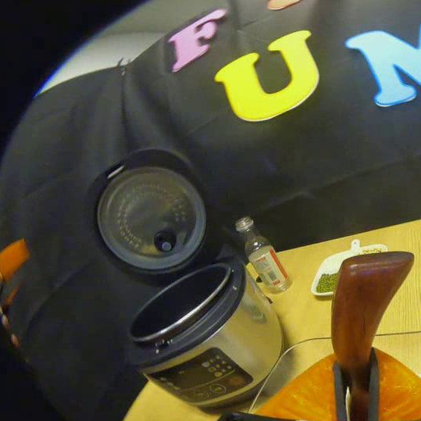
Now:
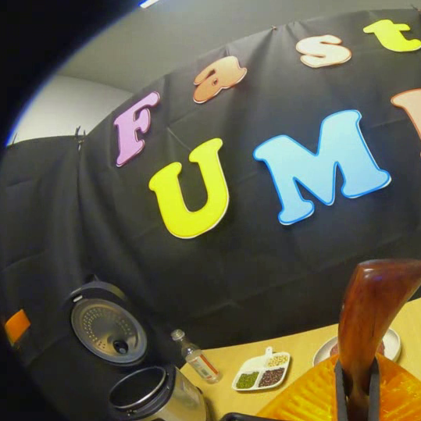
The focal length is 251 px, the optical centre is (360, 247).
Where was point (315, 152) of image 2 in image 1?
[416, 46]
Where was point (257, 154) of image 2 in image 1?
[349, 43]
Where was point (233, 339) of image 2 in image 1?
[303, 239]
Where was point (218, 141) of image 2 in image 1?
[305, 32]
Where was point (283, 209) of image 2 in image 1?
[381, 91]
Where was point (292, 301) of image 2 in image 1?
[381, 192]
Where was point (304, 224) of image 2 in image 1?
[403, 108]
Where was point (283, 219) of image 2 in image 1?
[381, 101]
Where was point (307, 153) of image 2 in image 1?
[407, 46]
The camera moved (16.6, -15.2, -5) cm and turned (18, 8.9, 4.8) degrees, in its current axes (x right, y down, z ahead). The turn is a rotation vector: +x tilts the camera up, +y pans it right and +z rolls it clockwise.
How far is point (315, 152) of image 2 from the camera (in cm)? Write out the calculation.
In image 1: (416, 46)
Lens distortion: too large to triangulate
Depth by eye ≈ 72.8 cm
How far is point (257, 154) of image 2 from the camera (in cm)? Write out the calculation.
In image 1: (349, 43)
Lens distortion: too large to triangulate
Depth by eye ≈ 70.8 cm
